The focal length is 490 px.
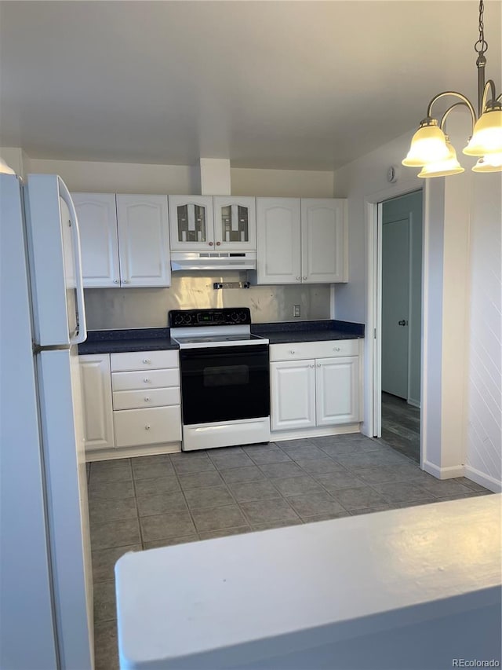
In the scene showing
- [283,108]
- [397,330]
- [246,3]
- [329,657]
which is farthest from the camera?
[397,330]

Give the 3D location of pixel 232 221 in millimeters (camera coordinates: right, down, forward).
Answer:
(-158, -978, 4227)

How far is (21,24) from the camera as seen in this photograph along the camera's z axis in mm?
2012

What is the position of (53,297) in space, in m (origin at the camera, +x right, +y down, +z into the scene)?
(-0.58, -0.11, 1.44)

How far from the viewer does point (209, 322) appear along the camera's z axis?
4469 mm

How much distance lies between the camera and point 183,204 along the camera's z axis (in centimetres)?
410

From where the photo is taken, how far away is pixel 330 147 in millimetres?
3945

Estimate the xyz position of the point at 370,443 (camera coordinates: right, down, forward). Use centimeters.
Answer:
(101, 92, 416)

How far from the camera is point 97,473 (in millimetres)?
3639

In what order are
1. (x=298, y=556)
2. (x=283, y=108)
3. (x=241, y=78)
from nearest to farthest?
1. (x=298, y=556)
2. (x=241, y=78)
3. (x=283, y=108)

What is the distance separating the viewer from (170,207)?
407 cm

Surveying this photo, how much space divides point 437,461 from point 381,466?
0.41 metres

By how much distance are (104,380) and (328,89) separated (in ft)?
8.28

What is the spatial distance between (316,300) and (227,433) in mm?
1644

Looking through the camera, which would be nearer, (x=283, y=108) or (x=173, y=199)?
(x=283, y=108)

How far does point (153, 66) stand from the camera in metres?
2.42

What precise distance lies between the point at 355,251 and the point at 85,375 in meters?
2.51

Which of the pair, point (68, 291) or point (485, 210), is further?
point (485, 210)

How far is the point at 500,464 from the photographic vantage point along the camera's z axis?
309 centimetres

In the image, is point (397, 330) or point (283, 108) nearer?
point (283, 108)

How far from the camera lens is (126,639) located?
1.59 feet

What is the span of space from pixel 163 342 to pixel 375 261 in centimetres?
193

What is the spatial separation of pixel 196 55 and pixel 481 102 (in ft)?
4.48
